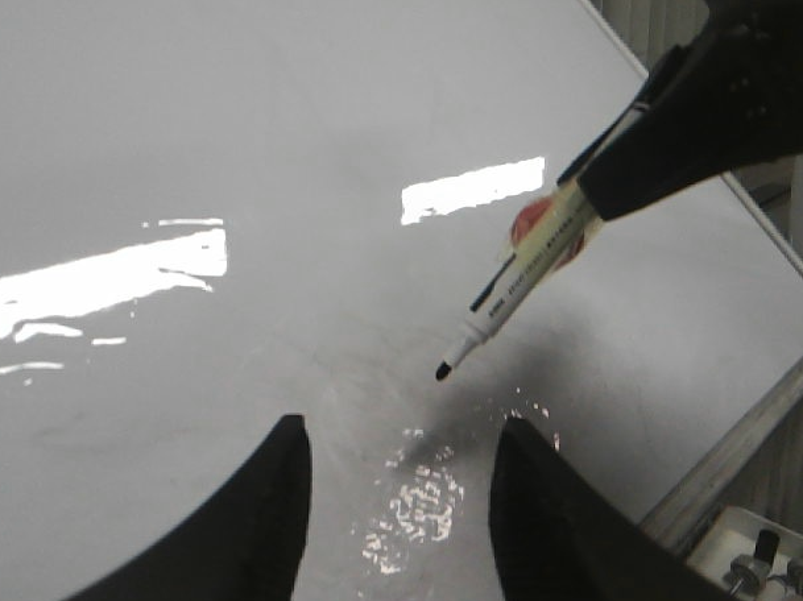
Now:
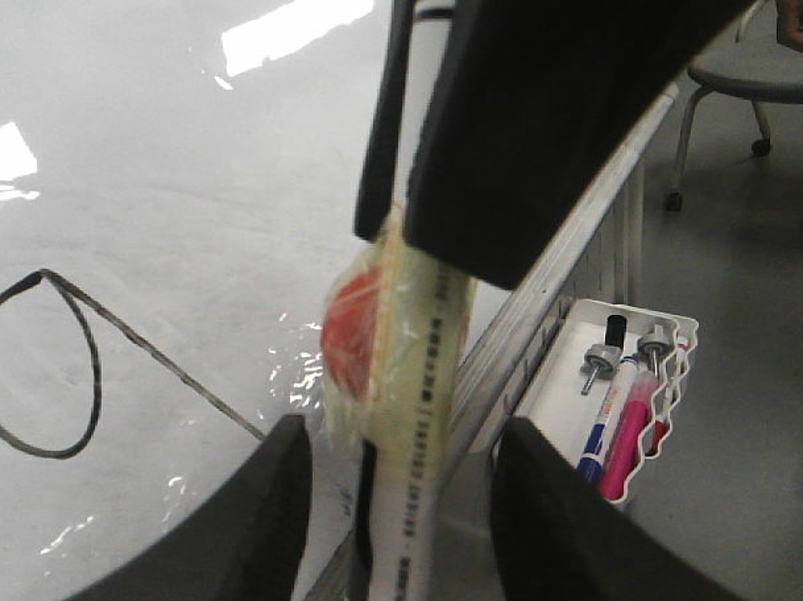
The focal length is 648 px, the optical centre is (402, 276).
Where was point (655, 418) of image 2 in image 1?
out of view
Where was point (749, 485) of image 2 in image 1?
out of view
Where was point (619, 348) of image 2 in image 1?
[768, 564]
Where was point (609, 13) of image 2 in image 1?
moved
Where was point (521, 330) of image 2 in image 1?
[688, 515]
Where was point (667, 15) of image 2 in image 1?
moved
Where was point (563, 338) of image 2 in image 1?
[710, 540]
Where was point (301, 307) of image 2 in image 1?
hidden
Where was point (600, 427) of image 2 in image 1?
out of view
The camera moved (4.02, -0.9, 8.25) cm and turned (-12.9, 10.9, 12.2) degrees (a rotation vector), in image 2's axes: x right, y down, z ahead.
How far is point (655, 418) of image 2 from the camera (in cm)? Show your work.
In image 1: out of view, so can't triangulate
Depth by eye ~ 47.7 cm
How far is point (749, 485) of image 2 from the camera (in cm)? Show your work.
In image 1: out of view, so can't triangulate
Depth by eye ~ 139.2 cm
